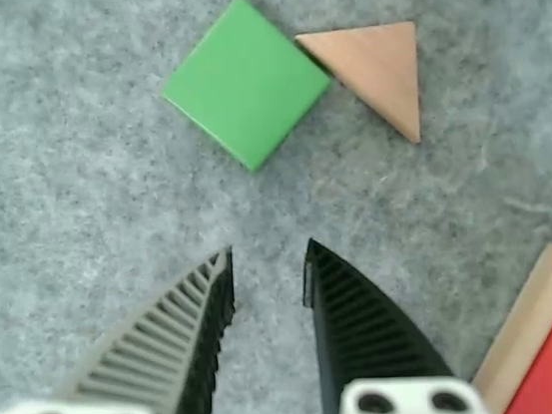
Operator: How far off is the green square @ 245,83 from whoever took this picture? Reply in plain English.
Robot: It's 12.6 cm away.
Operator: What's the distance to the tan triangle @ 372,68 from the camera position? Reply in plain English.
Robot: Maybe 12.9 cm.
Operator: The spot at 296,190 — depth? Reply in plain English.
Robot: I'd estimate 14.4 cm.
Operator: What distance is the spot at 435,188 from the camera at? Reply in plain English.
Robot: It's 14.6 cm away.
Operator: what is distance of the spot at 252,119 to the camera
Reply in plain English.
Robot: Its depth is about 12.8 cm.
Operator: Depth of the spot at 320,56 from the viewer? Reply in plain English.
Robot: 12.9 cm.
